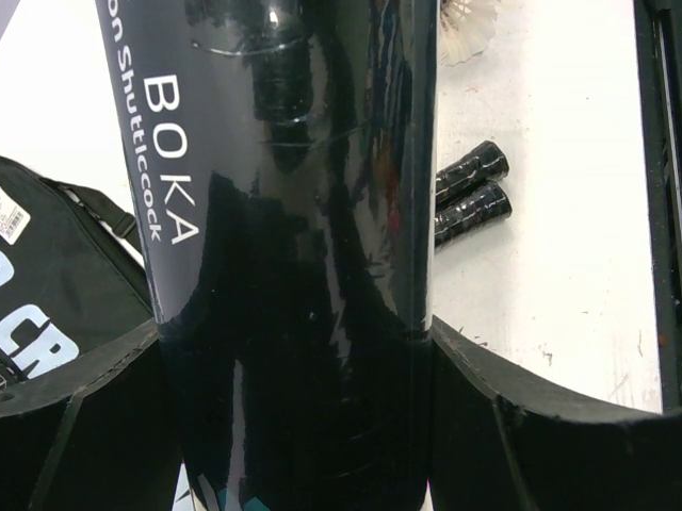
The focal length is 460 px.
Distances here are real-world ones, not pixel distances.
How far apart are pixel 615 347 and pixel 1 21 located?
2.485 feet

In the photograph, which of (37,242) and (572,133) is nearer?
(572,133)

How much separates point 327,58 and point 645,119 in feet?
1.219

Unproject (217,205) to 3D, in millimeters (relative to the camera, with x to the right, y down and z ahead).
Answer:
(-25, -10, 91)

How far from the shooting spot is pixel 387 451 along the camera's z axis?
11.1cm

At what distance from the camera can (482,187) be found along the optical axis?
34.2 cm

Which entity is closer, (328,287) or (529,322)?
(328,287)

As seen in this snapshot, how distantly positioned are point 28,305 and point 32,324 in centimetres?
2.0

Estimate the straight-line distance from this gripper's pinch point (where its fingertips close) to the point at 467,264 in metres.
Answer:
0.222

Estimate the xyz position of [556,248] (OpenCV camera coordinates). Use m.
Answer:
(0.154, -0.005, 0.337)

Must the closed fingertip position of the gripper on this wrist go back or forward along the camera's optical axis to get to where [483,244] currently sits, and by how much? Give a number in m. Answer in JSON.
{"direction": "forward", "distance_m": 0.199}

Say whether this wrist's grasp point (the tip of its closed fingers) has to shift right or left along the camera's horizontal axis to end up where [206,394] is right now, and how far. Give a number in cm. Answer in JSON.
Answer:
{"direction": "left", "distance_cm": 1.9}

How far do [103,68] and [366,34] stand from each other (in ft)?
1.729

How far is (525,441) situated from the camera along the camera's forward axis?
6.7 centimetres

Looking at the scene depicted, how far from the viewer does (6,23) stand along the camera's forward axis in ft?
1.874

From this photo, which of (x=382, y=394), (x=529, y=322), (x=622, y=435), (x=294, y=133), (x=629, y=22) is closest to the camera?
(x=622, y=435)

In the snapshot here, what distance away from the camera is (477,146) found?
357 mm

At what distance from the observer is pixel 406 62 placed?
92 millimetres

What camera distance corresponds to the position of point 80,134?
0.472 meters

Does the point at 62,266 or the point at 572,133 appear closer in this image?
the point at 572,133

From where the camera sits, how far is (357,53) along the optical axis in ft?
0.283

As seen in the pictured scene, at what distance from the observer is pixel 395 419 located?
111 millimetres

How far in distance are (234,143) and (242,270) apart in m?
0.026

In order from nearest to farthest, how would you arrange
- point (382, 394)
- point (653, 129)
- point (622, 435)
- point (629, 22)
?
point (622, 435), point (382, 394), point (653, 129), point (629, 22)

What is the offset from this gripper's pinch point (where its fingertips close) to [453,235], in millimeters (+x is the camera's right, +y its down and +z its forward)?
(93, -33, 188)

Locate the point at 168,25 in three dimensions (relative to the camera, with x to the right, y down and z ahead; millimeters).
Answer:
(-31, -41, 81)

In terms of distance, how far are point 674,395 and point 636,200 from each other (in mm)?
135
